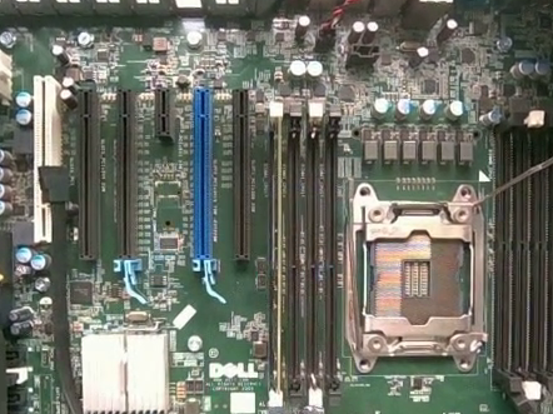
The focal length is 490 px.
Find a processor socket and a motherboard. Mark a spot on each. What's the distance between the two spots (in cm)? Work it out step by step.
Processor socket: pixel (417, 252), depth ~ 26.8 cm
Motherboard: pixel (288, 243), depth ~ 26.6 cm
Offset across the image ~ 7.0 cm
Depth offset = 26.8 - 26.6 = 0.2 cm
Distance = sqrt(offset across the image**2 + depth offset**2) = sqrt(7.0**2 + 0.2**2) = 7.0 cm
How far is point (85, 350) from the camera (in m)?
0.257
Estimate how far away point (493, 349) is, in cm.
27.2
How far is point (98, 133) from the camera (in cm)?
26.3
